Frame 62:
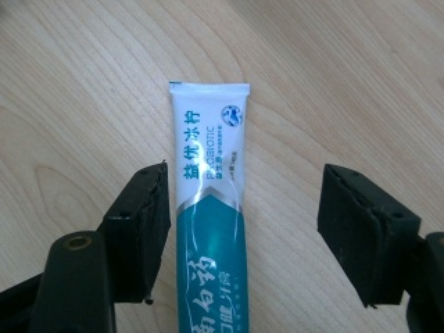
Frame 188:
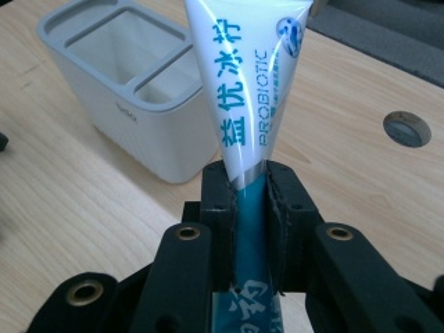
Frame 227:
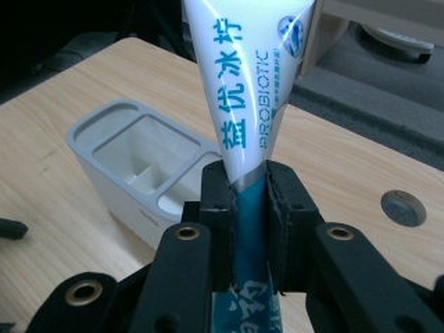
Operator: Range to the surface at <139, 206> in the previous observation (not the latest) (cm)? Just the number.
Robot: 27.7
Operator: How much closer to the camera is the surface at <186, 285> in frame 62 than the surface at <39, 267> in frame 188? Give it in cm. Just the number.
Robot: 11.0
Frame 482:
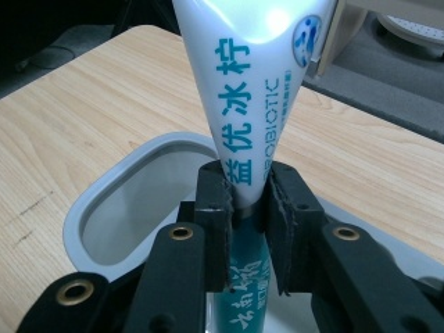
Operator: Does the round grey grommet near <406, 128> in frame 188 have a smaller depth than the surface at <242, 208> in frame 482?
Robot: No
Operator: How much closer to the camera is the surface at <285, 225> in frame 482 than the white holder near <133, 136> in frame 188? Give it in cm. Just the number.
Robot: 16.7
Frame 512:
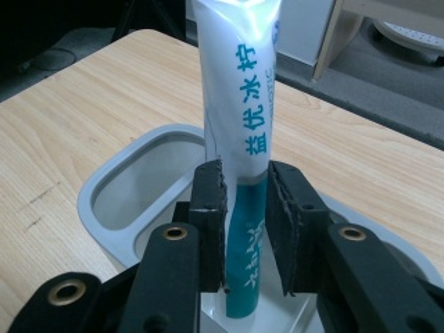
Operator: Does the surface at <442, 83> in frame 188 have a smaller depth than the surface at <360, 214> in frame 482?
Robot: No
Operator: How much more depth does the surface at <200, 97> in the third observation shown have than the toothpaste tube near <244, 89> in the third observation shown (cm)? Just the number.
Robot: 39.0
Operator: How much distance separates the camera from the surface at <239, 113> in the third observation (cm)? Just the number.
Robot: 8.5
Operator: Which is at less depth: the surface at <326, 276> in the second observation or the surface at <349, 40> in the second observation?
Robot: surface at <326, 276> in the second observation
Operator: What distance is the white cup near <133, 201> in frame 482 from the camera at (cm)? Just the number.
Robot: 14.5
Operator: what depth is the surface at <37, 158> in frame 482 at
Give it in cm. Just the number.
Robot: 27.6
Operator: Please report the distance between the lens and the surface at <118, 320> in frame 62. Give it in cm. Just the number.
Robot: 15.2
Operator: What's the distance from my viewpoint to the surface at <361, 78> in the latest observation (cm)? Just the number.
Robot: 143.7
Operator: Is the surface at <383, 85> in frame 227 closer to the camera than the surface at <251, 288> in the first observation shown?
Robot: No
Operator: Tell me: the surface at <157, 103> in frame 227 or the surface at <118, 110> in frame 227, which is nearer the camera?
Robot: surface at <118, 110> in frame 227
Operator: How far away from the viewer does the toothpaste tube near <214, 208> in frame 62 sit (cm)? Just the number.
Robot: 14.9
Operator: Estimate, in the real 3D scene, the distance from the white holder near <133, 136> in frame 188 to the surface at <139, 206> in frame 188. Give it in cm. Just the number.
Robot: 6.9
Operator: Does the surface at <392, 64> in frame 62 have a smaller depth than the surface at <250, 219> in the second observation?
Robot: No
